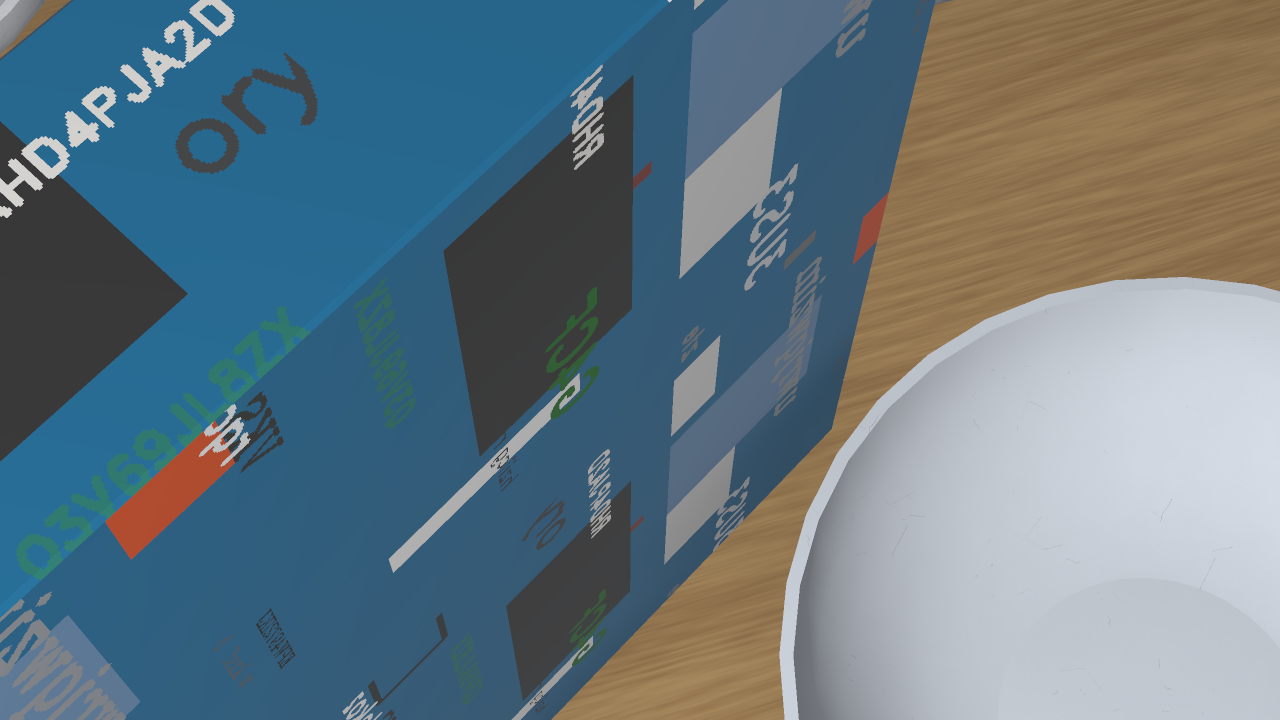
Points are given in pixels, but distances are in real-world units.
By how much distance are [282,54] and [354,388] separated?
0.142ft

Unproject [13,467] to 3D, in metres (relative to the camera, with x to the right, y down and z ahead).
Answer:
(-0.072, 0.012, 0.249)

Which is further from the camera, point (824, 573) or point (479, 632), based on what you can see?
point (824, 573)

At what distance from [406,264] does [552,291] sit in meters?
0.051

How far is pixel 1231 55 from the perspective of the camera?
1.948 feet

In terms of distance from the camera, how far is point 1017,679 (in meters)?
0.521

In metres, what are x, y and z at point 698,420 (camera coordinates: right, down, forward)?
(0.012, 0.012, 0.434)

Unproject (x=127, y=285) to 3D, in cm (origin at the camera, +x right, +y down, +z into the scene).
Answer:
(-6.1, -0.9, 25.8)

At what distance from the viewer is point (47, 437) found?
0.250m

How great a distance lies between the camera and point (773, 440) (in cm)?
50.3

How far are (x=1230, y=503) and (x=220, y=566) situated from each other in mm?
318

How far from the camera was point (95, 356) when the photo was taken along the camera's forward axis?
0.833ft

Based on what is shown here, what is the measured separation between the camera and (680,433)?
42.9 centimetres

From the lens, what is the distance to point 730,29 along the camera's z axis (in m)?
0.298

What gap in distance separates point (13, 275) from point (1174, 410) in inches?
13.35

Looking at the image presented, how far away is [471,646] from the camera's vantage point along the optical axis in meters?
0.414

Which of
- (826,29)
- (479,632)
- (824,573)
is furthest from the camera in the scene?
(824,573)

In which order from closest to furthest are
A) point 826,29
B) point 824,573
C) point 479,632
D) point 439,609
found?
point 826,29, point 439,609, point 479,632, point 824,573

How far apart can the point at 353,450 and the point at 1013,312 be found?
0.791 ft

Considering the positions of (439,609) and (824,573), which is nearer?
(439,609)

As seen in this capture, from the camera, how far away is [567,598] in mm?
449
